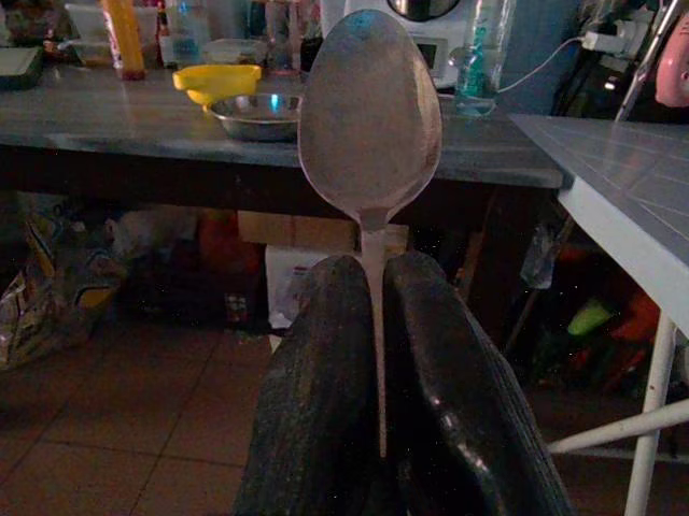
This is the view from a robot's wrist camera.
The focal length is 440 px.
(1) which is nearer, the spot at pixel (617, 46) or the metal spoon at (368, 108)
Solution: metal spoon at (368, 108)
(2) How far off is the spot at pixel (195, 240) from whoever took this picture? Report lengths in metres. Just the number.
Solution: 1.190
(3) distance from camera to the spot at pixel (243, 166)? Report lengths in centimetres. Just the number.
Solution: 51.5
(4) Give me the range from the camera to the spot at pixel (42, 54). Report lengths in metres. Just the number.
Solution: 0.910
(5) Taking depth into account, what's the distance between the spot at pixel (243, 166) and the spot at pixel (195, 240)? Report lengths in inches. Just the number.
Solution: 29.1
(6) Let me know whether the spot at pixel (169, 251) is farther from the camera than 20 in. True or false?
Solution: True.
